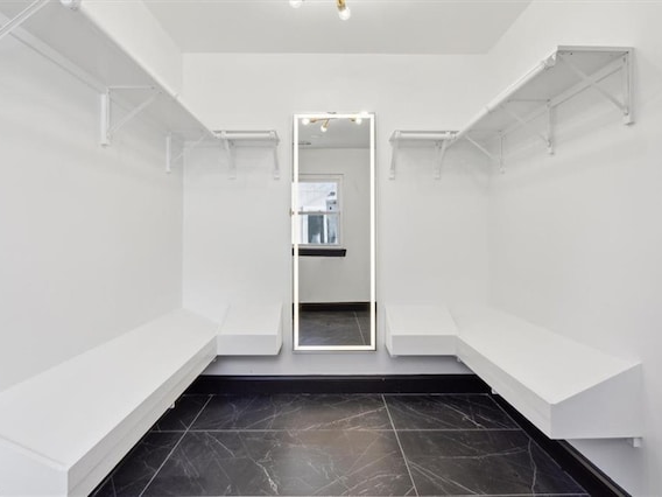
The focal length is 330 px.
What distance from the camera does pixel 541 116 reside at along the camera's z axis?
1760 mm

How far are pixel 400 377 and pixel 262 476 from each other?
1.12 m

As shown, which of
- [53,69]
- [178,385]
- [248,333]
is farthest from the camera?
[248,333]

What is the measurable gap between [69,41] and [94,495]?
5.96ft

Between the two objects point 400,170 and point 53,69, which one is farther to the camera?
point 400,170

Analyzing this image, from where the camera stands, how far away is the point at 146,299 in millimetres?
1866

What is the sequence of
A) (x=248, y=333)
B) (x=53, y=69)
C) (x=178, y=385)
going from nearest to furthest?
(x=53, y=69), (x=178, y=385), (x=248, y=333)

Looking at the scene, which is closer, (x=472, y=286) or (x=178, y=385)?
(x=178, y=385)

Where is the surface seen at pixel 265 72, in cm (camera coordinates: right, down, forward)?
(-46, -121, 232)

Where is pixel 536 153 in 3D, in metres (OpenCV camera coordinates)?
(1.11, -0.51, 1.81)

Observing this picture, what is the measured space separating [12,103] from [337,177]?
5.41 feet

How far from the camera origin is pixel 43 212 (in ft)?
3.93

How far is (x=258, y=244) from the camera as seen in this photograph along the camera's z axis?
2.33 metres

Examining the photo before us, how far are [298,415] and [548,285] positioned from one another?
5.17 ft

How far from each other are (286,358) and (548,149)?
199 cm

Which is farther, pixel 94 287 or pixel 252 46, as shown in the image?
pixel 252 46

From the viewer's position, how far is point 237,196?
2.33 meters

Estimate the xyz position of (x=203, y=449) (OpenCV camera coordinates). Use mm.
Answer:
(-659, 1038, 1725)

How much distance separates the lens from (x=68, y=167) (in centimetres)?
131

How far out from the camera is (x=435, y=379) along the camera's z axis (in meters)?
2.30

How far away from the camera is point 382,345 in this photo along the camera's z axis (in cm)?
233

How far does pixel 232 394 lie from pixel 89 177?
5.25 feet

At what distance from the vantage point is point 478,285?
92.8 inches
